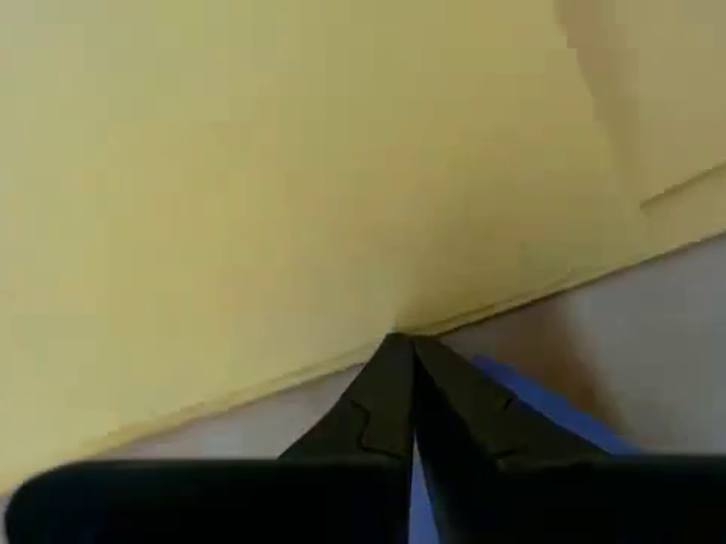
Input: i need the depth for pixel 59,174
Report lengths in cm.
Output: 13.5 cm.
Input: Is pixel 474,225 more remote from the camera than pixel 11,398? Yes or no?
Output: No.
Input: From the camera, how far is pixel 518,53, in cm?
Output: 10.0 cm.
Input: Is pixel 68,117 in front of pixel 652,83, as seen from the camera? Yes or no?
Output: No.
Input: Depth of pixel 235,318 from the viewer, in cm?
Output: 11.6 cm.
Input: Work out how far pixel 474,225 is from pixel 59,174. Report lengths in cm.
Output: 11.2 cm.
